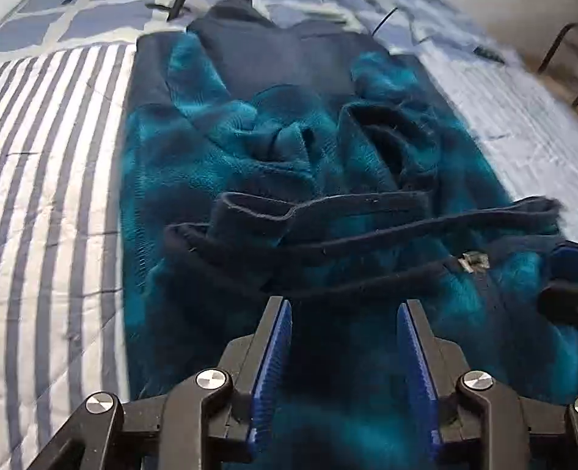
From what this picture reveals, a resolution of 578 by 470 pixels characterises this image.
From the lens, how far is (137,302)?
0.188m

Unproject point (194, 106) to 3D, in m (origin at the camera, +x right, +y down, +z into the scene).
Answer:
(-0.079, -0.104, 0.290)

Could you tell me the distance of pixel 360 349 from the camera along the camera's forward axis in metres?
0.173

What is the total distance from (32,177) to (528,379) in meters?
0.355

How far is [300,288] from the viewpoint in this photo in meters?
0.180

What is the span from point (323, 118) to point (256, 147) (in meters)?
0.072

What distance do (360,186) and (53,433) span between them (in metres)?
0.247

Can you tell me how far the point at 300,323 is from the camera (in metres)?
0.175

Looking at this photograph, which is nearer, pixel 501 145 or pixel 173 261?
pixel 173 261

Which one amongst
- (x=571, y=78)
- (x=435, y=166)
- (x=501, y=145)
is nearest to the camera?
(x=435, y=166)

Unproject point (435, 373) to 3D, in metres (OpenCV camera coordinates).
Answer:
(0.032, 0.032, 0.077)

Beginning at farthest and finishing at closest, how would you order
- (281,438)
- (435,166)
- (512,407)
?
(435,166), (281,438), (512,407)

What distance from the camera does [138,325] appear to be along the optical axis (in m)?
0.177

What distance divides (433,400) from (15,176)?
313mm

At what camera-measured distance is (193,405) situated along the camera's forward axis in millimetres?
70

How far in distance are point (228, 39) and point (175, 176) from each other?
0.194 m

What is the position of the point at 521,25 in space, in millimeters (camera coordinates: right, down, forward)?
(1284, -1191, 1596)

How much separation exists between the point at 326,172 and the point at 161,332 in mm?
158

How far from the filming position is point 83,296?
0.199m

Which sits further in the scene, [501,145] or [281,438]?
[501,145]

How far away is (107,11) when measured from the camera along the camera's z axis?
42.7cm

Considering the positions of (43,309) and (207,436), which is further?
(43,309)

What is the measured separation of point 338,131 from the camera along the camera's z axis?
0.937 feet
